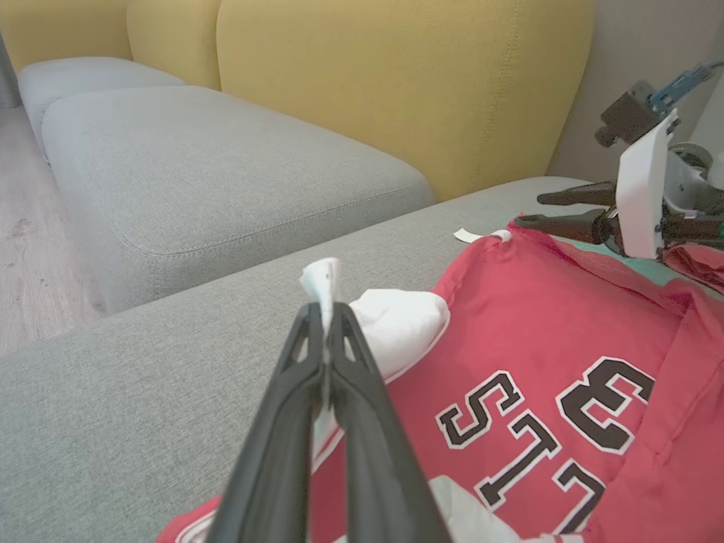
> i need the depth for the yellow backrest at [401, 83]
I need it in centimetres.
75.4
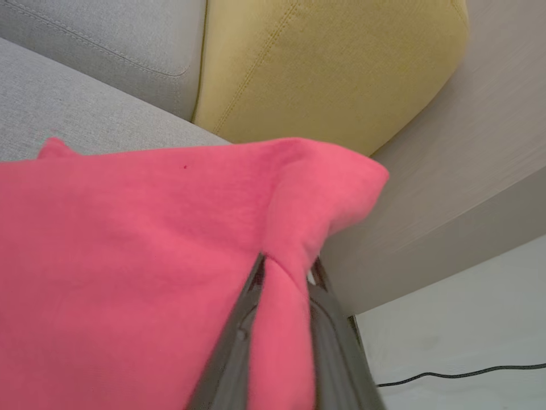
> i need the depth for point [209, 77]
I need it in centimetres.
47.0
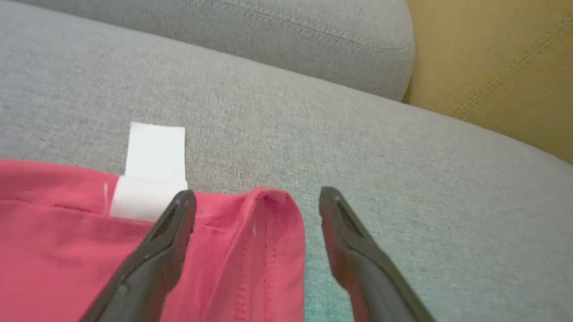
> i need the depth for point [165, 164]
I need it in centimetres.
13.3
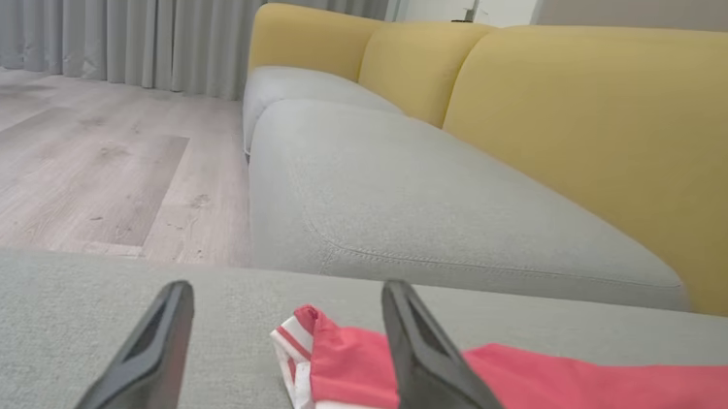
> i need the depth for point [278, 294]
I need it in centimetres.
33.7
